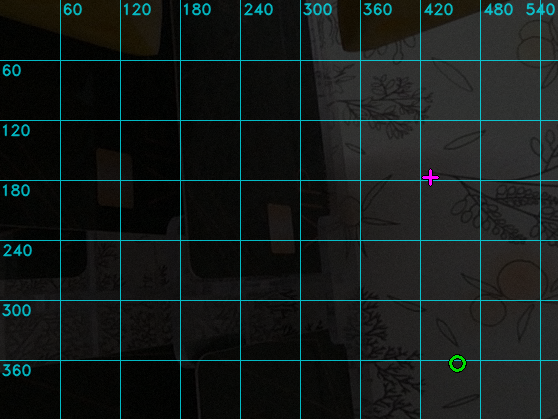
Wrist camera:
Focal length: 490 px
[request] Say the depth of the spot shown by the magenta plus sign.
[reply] 13.1 cm
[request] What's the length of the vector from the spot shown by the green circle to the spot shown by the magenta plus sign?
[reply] 4.8 cm
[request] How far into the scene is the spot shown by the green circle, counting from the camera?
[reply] 12.3 cm
